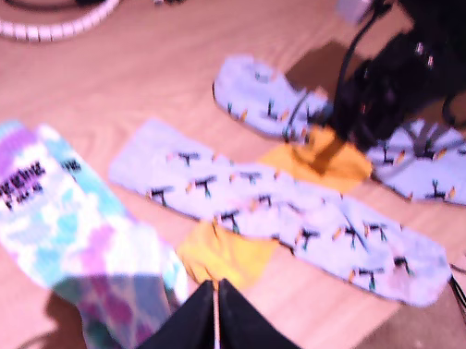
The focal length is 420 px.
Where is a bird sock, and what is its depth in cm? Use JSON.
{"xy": [327, 229], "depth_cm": 37.1}
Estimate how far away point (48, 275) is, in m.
0.315
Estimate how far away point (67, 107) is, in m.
0.409
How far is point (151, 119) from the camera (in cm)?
40.7
